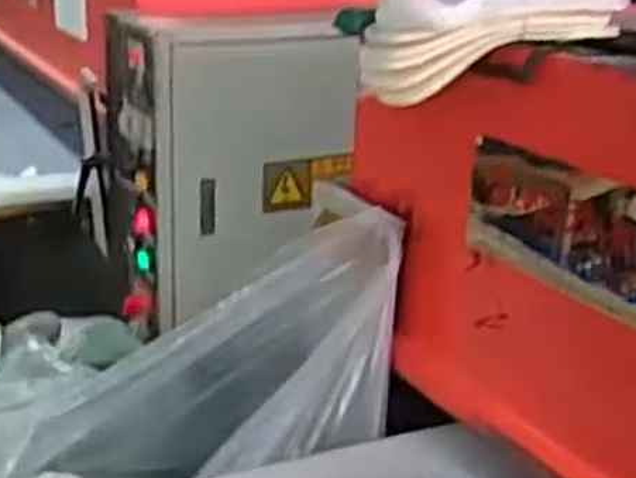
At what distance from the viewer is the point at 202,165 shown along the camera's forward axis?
1380 millimetres

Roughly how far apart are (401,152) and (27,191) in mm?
931

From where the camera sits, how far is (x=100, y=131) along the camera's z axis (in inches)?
60.56

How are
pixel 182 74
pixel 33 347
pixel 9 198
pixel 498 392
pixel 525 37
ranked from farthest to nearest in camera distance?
pixel 9 198 > pixel 182 74 > pixel 33 347 > pixel 498 392 > pixel 525 37

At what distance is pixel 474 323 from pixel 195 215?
0.60 meters

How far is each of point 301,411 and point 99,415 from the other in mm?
199

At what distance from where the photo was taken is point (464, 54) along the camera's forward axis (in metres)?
0.80

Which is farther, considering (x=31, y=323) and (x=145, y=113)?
(x=31, y=323)

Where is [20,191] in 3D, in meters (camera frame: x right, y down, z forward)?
(-0.511, -0.083, 1.684)

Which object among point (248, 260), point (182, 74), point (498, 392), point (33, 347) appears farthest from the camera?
point (248, 260)

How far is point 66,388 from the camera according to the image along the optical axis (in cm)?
108.1

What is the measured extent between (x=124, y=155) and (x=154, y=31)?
211mm

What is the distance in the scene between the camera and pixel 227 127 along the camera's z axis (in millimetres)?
1356

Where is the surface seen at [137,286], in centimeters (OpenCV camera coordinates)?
(-26.8, 7.1, 146.3)

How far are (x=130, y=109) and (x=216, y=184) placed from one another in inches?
6.23

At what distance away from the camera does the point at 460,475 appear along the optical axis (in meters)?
0.87

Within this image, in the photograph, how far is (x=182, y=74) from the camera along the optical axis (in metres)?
1.30

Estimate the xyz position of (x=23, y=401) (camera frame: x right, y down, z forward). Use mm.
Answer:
(-326, 179, 1079)

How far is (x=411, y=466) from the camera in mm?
876

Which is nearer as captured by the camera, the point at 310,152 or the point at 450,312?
the point at 450,312

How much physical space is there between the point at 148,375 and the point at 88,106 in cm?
71.7

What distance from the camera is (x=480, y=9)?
0.78 m

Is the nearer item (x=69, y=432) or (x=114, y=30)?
(x=69, y=432)
